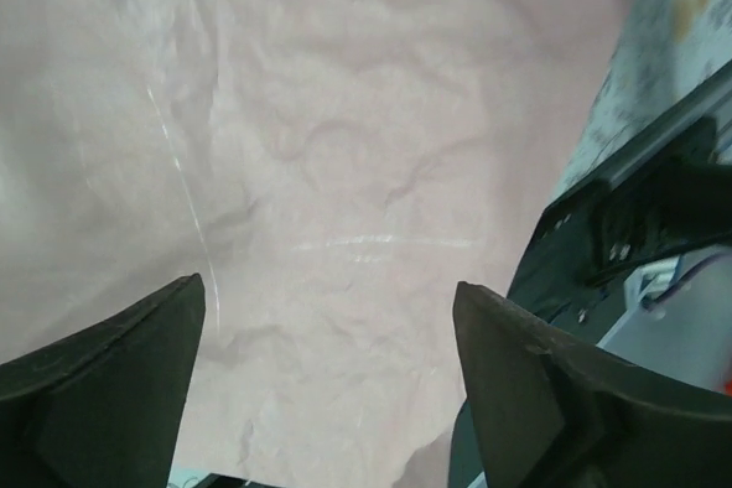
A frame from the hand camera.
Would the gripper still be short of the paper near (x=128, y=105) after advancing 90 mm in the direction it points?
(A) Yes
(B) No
B
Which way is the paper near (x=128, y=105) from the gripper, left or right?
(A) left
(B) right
A
